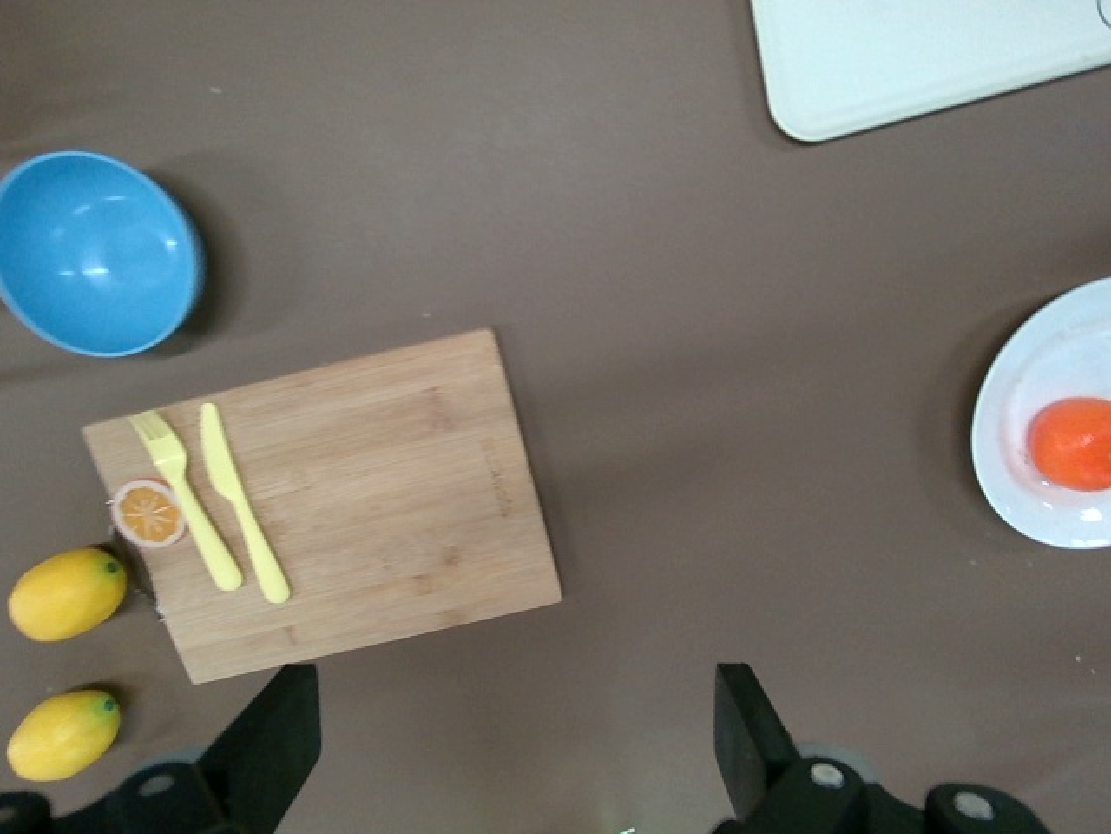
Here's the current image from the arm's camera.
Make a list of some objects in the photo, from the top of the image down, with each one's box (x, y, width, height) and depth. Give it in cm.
- white tray: [752, 0, 359, 142]; 48.6 cm
- blue bowl: [0, 151, 203, 207]; 48.6 cm
- white plate: [972, 278, 139, 271]; 53.7 cm
- wooden cutting board: [83, 330, 478, 353]; 54.0 cm
- yellow knife: [200, 403, 90, 200]; 52.7 cm
- orange slice: [111, 480, 75, 67]; 53.2 cm
- yellow lemon: [9, 547, 118, 94]; 51.1 cm
- yellow lemon: [7, 690, 115, 92]; 54.5 cm

